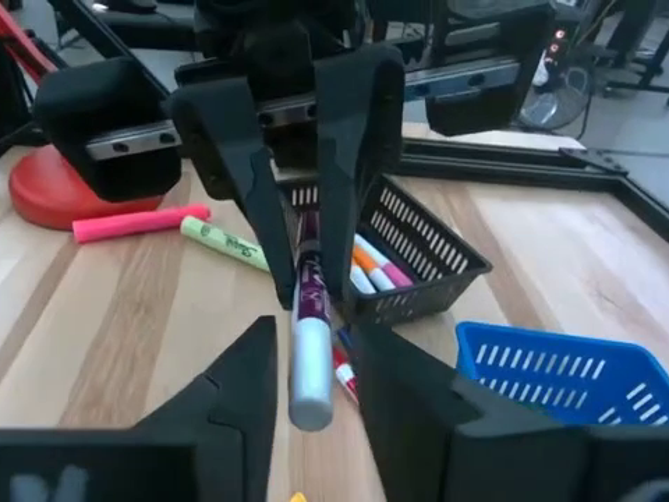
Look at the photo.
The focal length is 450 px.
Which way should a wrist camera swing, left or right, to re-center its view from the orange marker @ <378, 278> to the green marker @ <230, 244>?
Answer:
left
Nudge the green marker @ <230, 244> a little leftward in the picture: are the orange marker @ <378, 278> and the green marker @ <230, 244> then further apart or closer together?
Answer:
further apart
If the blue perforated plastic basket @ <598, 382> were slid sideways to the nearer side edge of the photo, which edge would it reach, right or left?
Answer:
right
